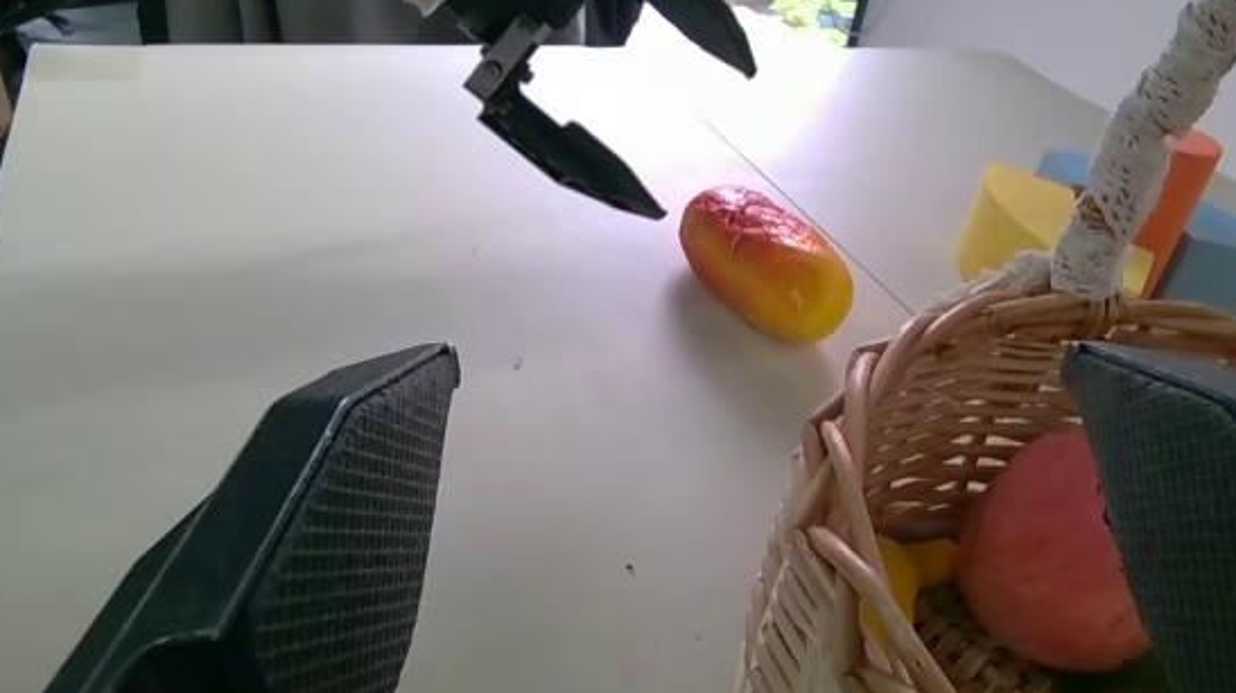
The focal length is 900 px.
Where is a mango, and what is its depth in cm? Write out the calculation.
Position in the image: (758, 253)
Opposite edges: (690, 206), (841, 319)
Apparent span = √((841 - 690)² + (319 - 206)²) = 189 px
Physical span ≈ 9.1 cm
Depth = focal length × physical span / apparent span = 900 × 9.1 / 189 = 43.3 cm
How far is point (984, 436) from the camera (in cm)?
27.3
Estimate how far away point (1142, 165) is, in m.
0.228
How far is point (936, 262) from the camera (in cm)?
50.3
